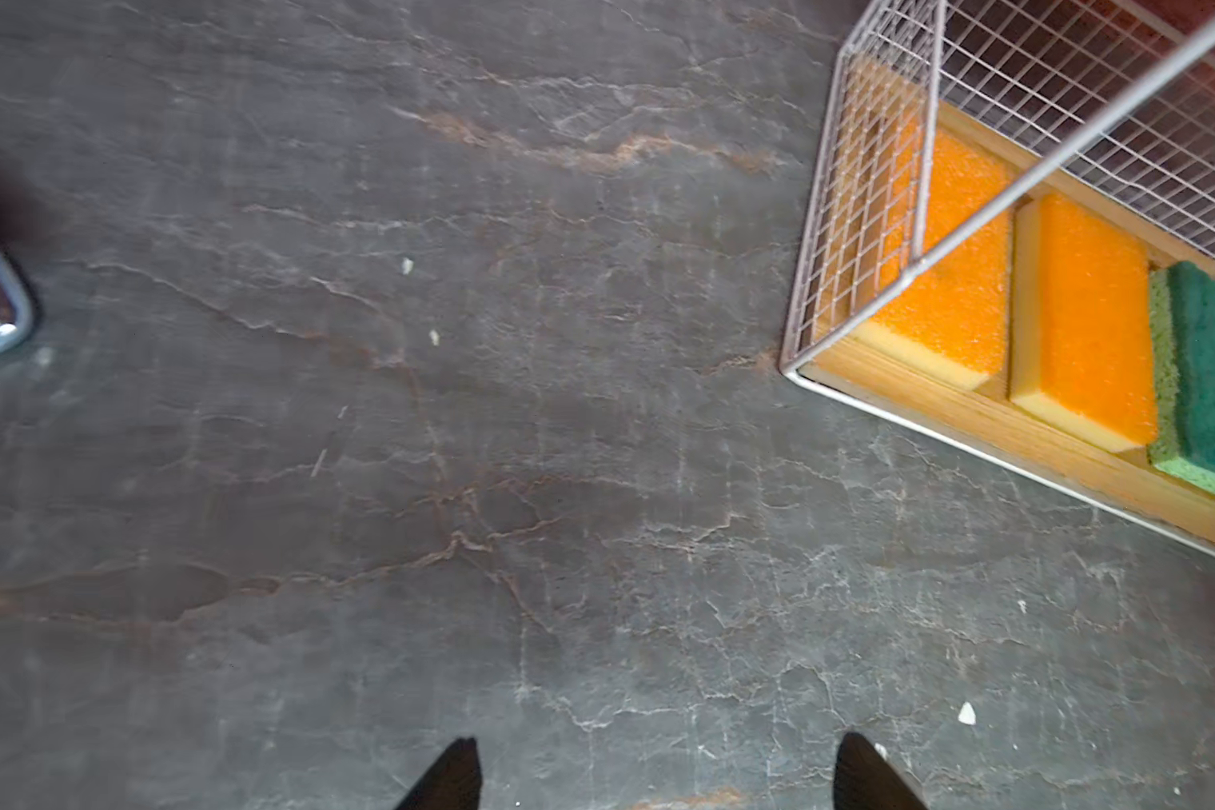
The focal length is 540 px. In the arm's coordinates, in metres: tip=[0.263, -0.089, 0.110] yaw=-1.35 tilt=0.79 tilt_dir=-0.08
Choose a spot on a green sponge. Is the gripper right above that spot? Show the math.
Green sponge: at (1214, 447)
Spot straight below the gripper: (565, 699)
Error right in the picture ≈ 0.321 m
Error up in the picture ≈ 0.103 m
Picture right, in the arm's axes = (cos(yaw), sin(yaw)) = (cos(-1.35), sin(-1.35)) = (0.219, -0.976)
Picture up, in the arm's axes = (-sin(yaw), cos(yaw)) = (0.976, 0.219)
Move = error right × picture right + error up × picture up = 0.321 × (0.219, -0.976) + 0.103 × (0.976, 0.219) = (0.171, -0.291) m
New position = tip + move = (0.263, -0.089) + (0.171, -0.291) = (0.434, -0.380) m
Distance to move = √(0.171² + (-0.291)²) = 0.338 m
Lined up (within 0.02 m)? 0.338 ≥ 0.02, so no
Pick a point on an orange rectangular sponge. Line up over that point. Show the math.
Orange rectangular sponge: at (1081, 377)
Spot straight below the gripper: (565, 699)
Error right in the picture ≈ 0.237 m
Error up in the picture ≈ 0.129 m
Picture right, in the arm's axes = (cos(yaw), sin(yaw)) = (cos(-1.35), sin(-1.35)) = (0.219, -0.976)
Picture up, in the arm's axes = (-sin(yaw), cos(yaw)) = (0.976, 0.219)
Move = error right × picture right + error up × picture up = 0.237 × (0.219, -0.976) + 0.129 × (0.976, 0.219) = (0.178, -0.203) m
New position = tip + move = (0.263, -0.089) + (0.178, -0.203) = (0.441, -0.292) m
Distance to move = √(0.178² + (-0.203)²) = 0.270 m
Lined up before moving (within 0.02 m)? 0.270 ≥ 0.02, so no
